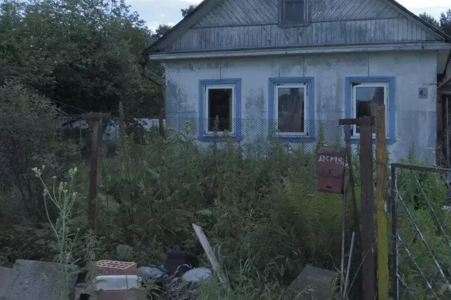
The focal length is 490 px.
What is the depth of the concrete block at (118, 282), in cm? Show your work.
Opposite edges: (94, 283), (141, 282)
Real size ≈ 34.3 cm
Size in the image = √((141 − 94)² + (283 − 282)²) = 47 px
Depth = focal length × real size ÷ size in the image = 490 × 34.3 ÷ 47 = 357.6 cm
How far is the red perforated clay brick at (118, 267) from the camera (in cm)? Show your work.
Opposite edges: (94, 267), (137, 267)
Real size ≈ 32.6 cm
Size in the image = 137 − 94 = 43 px
Depth = focal length × real size ÷ size in the image = 490 × 32.6 ÷ 43 = 371.5 cm
